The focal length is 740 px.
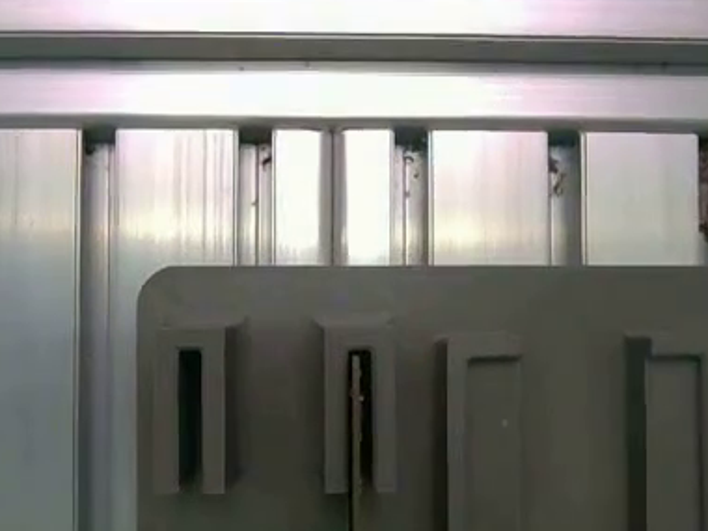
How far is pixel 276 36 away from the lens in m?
0.191

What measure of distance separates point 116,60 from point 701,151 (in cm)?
15.5

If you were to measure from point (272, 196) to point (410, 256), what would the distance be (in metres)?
0.038

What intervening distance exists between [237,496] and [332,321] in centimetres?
4.9

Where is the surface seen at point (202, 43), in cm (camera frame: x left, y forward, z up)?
(3.9, 19.0, 5.7)

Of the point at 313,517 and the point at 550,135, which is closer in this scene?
the point at 313,517

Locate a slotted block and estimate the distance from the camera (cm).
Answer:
(379, 408), 15.6 cm

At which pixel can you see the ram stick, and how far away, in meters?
[356,451], 0.156 meters

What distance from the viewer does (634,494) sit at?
17.8 centimetres

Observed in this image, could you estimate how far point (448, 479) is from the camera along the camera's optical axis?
6.63 inches

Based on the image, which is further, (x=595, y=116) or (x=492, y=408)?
(x=595, y=116)

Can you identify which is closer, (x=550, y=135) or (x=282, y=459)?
(x=282, y=459)

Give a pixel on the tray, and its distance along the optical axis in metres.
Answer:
[559, 302], 0.183 metres

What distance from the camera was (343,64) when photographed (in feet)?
0.636

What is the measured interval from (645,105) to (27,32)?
0.161 metres

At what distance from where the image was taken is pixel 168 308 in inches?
6.97

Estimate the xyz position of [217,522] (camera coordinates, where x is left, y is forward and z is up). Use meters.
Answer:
(0.033, 0.174, -0.062)

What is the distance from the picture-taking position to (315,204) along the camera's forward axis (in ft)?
0.621

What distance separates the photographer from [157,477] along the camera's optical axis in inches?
6.00

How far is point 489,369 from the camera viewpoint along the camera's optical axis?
0.172 meters
